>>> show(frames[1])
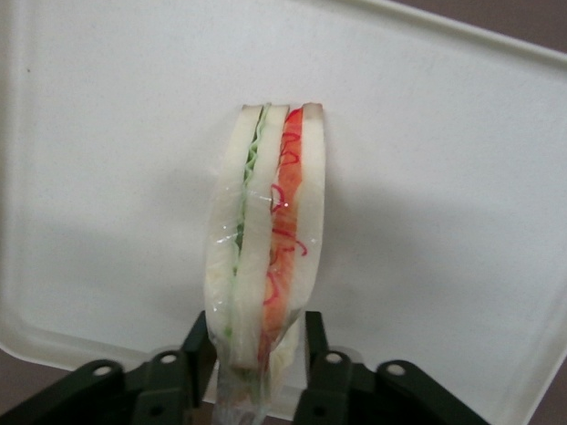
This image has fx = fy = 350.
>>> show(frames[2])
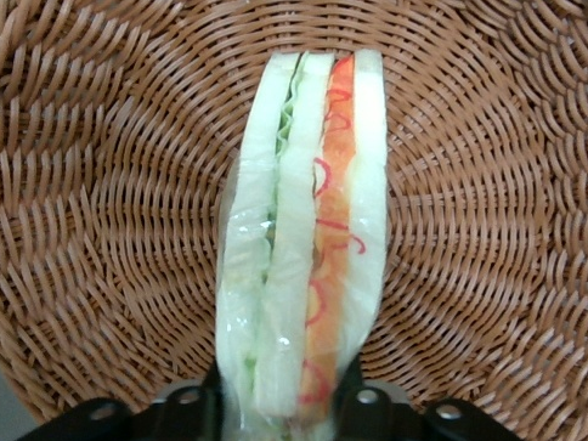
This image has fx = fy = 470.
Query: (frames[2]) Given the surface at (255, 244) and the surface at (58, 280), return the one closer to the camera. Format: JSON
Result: {"answer": "surface at (255, 244)"}
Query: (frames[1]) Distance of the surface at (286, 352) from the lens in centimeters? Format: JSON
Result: {"answer_cm": 14.9}
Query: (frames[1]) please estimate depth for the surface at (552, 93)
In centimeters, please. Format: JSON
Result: {"answer_cm": 19.4}
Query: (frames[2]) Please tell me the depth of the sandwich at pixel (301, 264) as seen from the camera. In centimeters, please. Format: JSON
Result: {"answer_cm": 13.7}
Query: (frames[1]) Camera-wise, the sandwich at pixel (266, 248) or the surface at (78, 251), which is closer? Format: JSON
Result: {"answer": "sandwich at pixel (266, 248)"}
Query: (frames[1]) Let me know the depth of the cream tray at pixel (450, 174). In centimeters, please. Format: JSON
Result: {"answer_cm": 20.8}
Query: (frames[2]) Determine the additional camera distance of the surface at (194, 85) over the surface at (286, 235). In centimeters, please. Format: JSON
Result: {"answer_cm": 7.6}
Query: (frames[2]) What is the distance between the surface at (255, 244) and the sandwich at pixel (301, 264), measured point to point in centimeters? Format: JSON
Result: {"answer_cm": 1.5}
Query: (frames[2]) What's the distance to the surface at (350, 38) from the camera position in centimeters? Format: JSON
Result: {"answer_cm": 20.5}
